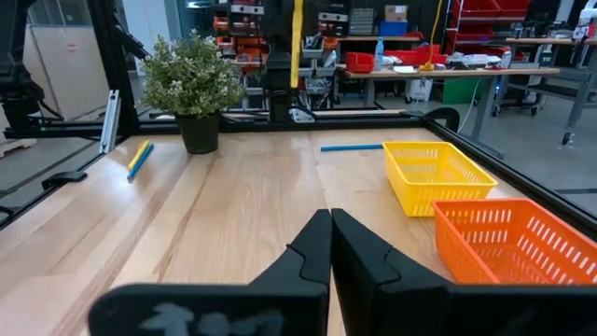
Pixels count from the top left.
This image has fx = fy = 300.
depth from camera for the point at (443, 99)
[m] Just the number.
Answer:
4.715
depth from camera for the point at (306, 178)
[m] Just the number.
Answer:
0.508
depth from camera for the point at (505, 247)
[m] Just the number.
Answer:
0.334
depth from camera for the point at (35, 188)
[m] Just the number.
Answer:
0.538
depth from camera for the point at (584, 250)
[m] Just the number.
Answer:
0.266
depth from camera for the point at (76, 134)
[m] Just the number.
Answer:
0.704
